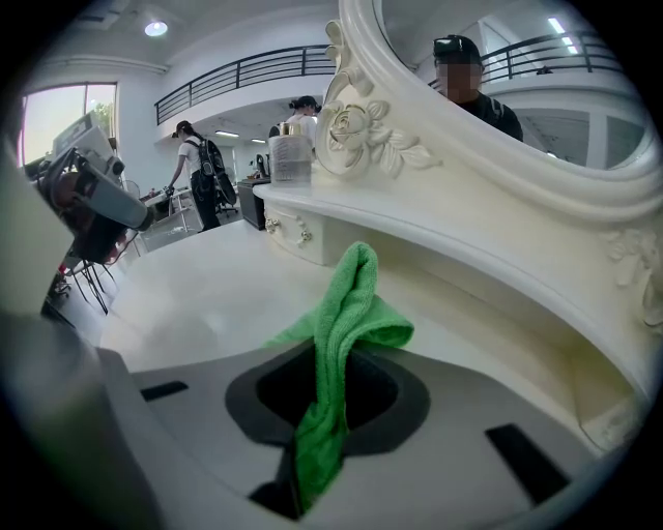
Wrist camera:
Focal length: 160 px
From where this photo was taken, how far away is point column 234, row 287?
Options: 8.4 cm | 12.0 cm | 24.1 cm | 17.0 cm
17.0 cm
From where this photo was taken, how far away is the soft green microfibre cloth at column 347, row 312?
Options: 38.0 cm | 18.8 cm | 9.3 cm | 4.6 cm
9.3 cm
From where this photo was taken, how far away is point column 352, row 330?
Options: 8.8 cm | 5.4 cm
8.8 cm
From where this photo was taken, how far away is point column 276, row 228?
Options: 167.2 cm | 43.1 cm | 21.9 cm | 84.9 cm
21.9 cm
